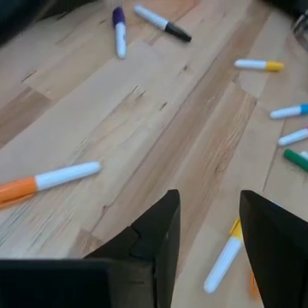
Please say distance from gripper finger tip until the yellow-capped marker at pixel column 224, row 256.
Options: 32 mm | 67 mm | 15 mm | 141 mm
141 mm
